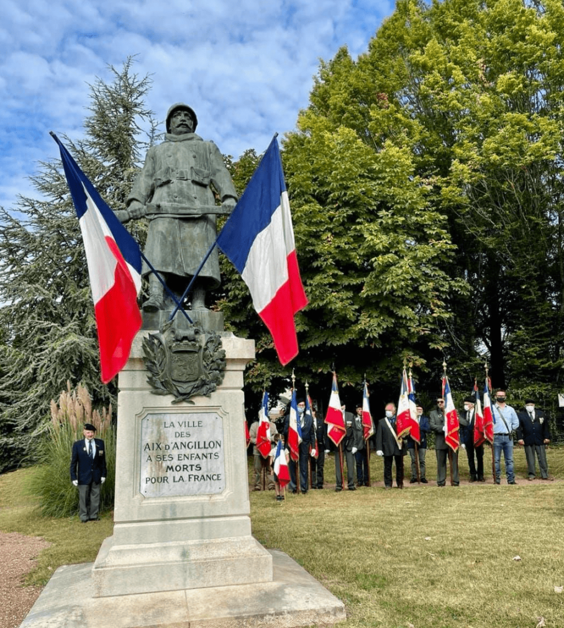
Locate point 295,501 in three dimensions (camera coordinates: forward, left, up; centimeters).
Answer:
(1190, -28, -379)

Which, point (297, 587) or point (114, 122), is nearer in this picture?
point (297, 587)

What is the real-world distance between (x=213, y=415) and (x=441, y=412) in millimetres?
9983

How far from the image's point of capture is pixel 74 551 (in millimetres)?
7834

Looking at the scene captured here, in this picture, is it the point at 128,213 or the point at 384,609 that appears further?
the point at 128,213

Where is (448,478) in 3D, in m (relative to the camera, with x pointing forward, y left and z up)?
(14.93, -4.22, -4.18)

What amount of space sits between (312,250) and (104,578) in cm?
1511

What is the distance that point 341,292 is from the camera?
18.7 metres

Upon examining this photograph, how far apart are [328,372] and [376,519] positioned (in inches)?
427

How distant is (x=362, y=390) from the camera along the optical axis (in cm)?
1977

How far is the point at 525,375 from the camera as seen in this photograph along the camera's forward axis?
2115 centimetres

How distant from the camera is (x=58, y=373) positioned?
20.7 meters

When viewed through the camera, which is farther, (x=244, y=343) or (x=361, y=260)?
(x=361, y=260)

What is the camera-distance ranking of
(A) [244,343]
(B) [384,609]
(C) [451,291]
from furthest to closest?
(C) [451,291] > (A) [244,343] > (B) [384,609]

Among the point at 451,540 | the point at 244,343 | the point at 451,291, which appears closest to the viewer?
the point at 244,343

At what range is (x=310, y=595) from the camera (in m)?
4.86

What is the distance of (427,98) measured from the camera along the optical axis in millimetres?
23287

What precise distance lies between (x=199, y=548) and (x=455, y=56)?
2127 centimetres

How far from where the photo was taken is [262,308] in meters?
5.62

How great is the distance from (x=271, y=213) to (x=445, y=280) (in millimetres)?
16611

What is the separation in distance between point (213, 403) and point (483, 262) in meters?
22.0

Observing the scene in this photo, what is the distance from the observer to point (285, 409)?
1596 cm

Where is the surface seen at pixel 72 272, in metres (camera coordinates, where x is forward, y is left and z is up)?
(23.24, 8.22, 1.65)
